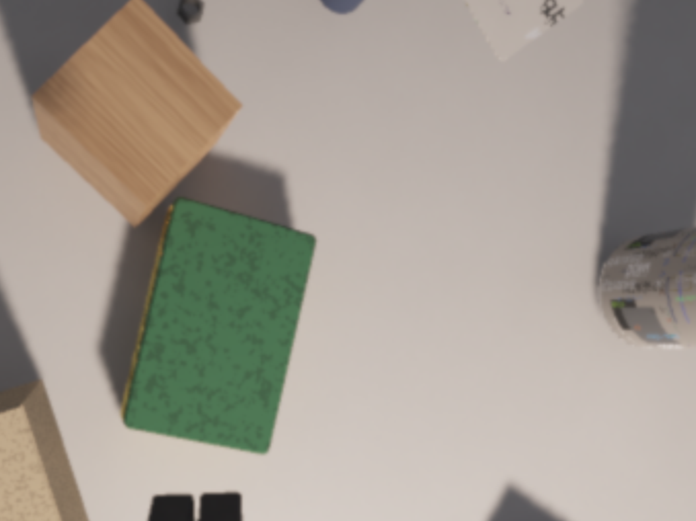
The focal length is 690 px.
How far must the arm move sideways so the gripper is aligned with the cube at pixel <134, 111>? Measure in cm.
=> left: 2.4 cm
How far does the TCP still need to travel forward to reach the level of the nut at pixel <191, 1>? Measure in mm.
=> 173 mm
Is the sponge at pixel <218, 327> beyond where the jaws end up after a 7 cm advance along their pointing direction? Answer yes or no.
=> yes
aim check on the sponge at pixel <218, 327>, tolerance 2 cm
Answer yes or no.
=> yes
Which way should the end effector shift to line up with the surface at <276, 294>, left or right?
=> right
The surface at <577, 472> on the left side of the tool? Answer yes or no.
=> no
